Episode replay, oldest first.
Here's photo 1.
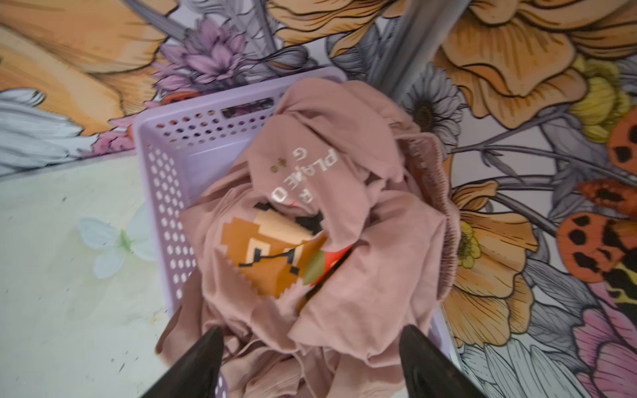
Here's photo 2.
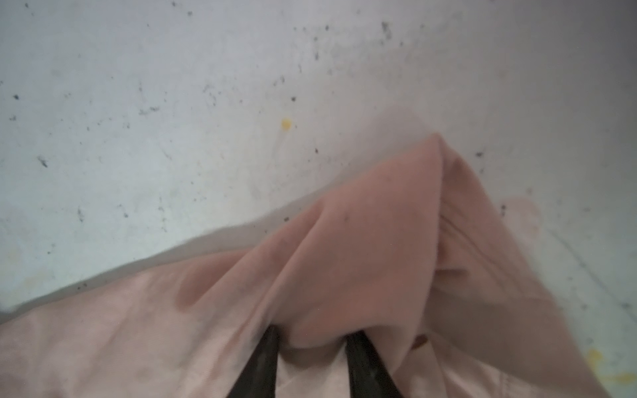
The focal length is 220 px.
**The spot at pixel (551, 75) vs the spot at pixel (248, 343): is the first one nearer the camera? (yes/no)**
Yes

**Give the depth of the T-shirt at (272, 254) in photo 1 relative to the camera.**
The depth is 21.3 centimeters.

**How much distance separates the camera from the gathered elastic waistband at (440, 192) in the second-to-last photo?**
The camera is 22.5 centimeters from the gathered elastic waistband at (440, 192) in the second-to-last photo.

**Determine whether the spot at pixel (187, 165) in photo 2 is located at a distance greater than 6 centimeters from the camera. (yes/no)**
Yes

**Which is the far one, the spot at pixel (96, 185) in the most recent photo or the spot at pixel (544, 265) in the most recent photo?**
That would be the spot at pixel (96, 185) in the most recent photo.

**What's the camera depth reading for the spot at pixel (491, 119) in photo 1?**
22.2 centimeters.

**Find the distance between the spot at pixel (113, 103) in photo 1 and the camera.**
25.7 centimeters, roughly.

